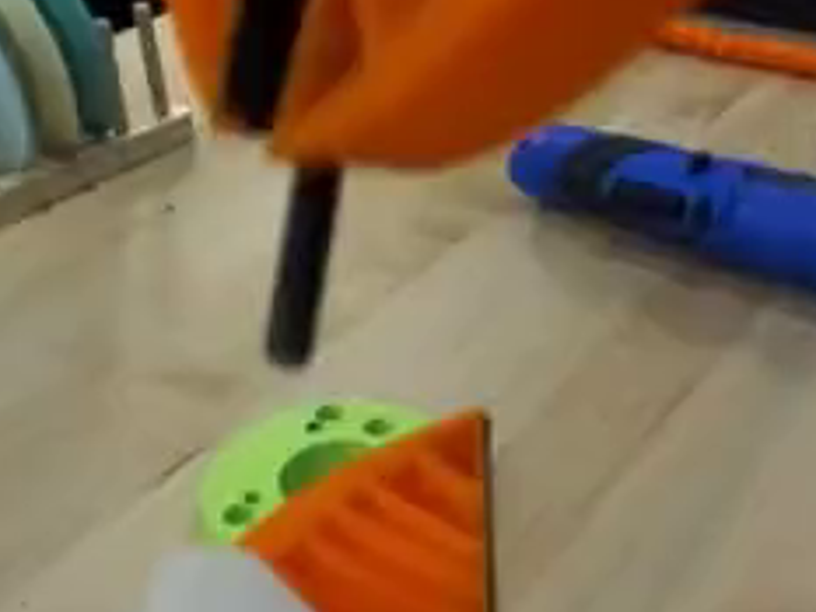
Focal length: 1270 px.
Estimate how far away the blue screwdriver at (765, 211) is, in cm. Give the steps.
Actual size ≈ 4.4 cm
Opposite edges: (751, 270), (777, 168)
Size in pixels = √((777 − 751)² + (270 − 168)²) = 105 px
Depth = focal length × actual size ÷ size in pixels = 1270 × 4.4 ÷ 105 = 53.2 cm
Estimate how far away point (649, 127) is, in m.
0.68
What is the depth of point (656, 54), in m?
0.76
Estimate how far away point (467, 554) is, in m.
0.16
